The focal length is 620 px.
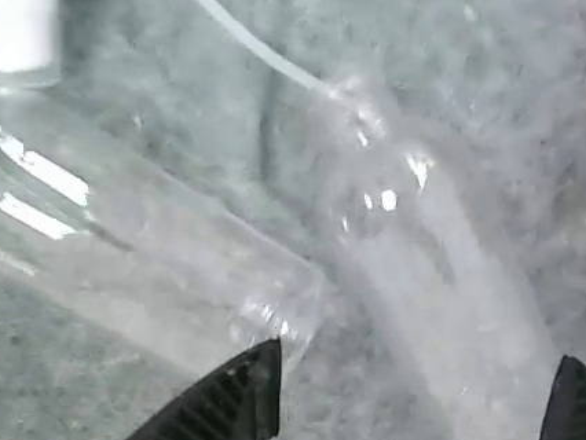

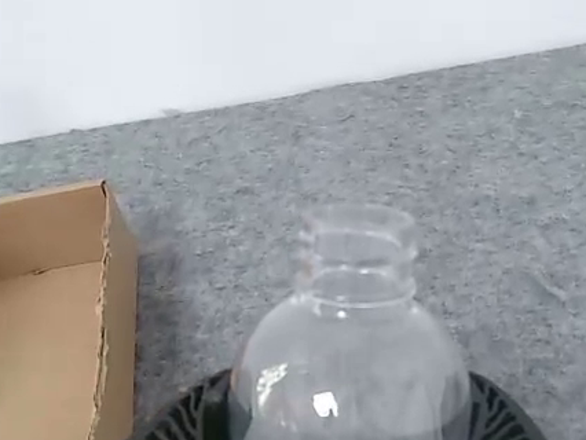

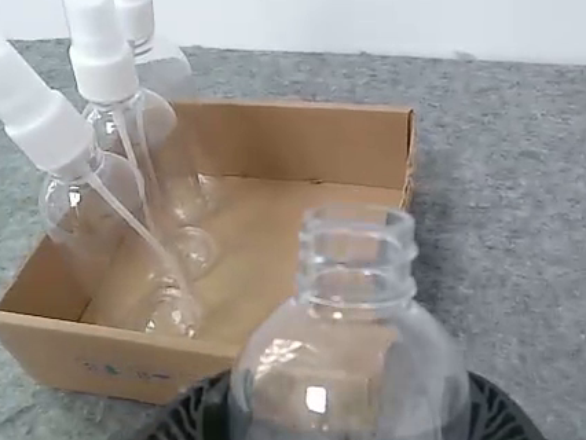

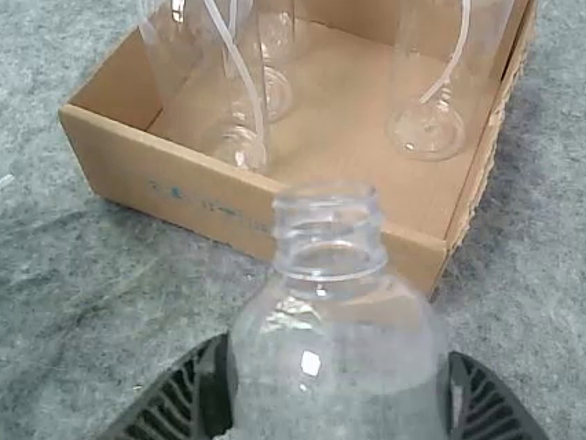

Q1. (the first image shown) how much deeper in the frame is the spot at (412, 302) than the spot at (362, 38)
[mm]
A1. 25 millimeters

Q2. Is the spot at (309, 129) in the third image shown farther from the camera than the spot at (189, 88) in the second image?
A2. No

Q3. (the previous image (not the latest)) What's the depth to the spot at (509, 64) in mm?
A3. 433 millimeters

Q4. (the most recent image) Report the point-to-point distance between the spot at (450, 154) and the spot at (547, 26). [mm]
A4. 122 millimeters

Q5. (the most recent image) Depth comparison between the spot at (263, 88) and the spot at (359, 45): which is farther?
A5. The spot at (359, 45)

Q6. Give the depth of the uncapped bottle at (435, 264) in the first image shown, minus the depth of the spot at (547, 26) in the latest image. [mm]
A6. -171 millimeters

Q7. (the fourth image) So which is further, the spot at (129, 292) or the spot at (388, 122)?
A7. The spot at (388, 122)

